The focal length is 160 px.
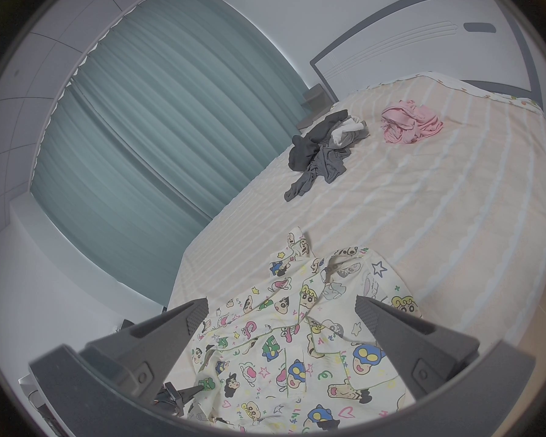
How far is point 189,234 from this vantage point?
1619 mm

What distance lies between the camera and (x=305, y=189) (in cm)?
58.4

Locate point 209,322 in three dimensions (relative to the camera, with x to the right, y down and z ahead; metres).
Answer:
(-0.212, 0.337, 0.437)

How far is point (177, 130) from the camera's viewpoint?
1200mm

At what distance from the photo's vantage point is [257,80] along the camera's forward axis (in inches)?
47.86

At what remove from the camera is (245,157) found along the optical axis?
1468mm

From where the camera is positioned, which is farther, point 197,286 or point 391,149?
point 197,286

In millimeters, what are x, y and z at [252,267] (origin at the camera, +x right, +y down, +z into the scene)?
(-70, 162, 504)

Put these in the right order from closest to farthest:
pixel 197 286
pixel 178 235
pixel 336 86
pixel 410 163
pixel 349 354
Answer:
pixel 349 354
pixel 410 163
pixel 197 286
pixel 336 86
pixel 178 235

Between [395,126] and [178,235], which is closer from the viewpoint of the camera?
[395,126]

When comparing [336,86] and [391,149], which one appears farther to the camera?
[336,86]

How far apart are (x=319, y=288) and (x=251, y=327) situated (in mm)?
201

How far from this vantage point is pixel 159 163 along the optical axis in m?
1.260

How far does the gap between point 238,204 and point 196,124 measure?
0.896 metres

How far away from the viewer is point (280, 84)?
128.9 cm

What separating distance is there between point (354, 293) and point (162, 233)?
188.5 cm

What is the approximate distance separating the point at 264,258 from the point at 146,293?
2.450m

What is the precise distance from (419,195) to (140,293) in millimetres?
2958

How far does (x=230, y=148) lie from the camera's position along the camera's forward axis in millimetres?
1400

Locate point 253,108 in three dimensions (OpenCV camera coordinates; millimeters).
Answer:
(-189, -1035, 1298)

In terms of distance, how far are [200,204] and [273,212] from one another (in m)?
1.159

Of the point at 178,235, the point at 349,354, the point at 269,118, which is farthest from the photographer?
the point at 178,235
